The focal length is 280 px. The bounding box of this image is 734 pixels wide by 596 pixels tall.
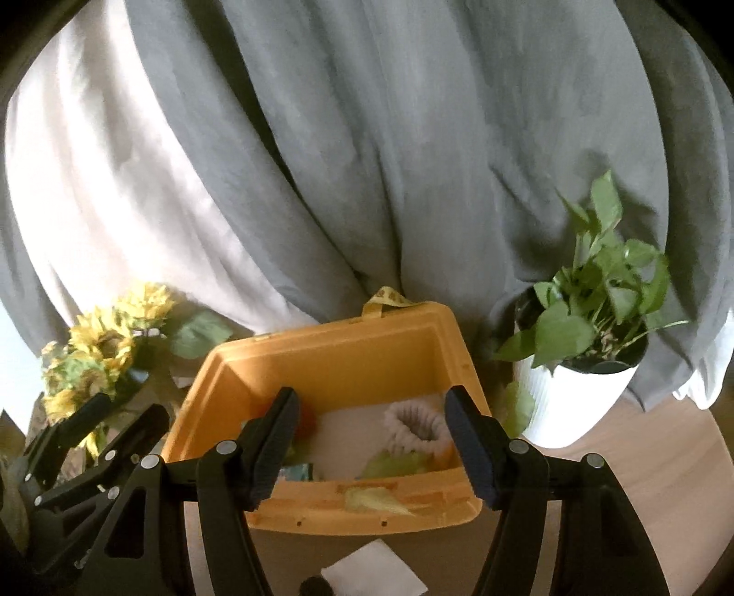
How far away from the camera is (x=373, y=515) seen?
233 millimetres

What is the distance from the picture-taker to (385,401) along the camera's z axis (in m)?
0.356

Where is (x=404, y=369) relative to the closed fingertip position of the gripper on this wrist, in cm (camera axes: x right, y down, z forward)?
(3.8, 2.5, 19.3)

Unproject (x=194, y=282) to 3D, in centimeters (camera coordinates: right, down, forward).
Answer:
(-23.0, -4.3, 31.6)

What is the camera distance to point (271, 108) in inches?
7.82

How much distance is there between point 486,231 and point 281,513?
359 millimetres

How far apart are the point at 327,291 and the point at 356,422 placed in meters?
0.170

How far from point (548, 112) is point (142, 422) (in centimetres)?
37.5

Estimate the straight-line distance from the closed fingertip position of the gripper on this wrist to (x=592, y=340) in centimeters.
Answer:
13.8

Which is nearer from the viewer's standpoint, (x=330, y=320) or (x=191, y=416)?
(x=191, y=416)

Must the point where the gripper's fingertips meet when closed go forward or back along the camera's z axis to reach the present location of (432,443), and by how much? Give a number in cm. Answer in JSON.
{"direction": "forward", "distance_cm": 11.5}

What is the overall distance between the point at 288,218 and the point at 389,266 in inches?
5.04

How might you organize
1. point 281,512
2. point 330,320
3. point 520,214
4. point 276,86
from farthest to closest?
point 330,320
point 520,214
point 281,512
point 276,86

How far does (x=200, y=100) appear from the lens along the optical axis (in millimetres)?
170

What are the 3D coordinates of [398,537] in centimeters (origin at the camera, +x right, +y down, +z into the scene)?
(2.8, 22.5, 22.2)

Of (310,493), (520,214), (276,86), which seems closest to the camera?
(310,493)

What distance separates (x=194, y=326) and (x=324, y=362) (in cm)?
18.7

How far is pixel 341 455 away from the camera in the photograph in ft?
1.018

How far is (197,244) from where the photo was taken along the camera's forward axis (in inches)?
12.20

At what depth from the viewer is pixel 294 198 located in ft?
0.828

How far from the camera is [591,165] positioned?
0.172 meters

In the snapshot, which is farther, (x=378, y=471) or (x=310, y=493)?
(x=378, y=471)

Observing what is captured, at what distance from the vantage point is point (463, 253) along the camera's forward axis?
0.844ft

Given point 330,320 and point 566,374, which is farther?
point 330,320

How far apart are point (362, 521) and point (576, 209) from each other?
0.339 m

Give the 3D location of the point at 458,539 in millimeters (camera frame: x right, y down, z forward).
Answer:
(87, 222, 205)

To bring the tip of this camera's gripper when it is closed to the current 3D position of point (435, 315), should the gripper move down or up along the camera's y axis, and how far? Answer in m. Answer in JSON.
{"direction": "up", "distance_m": 0.037}
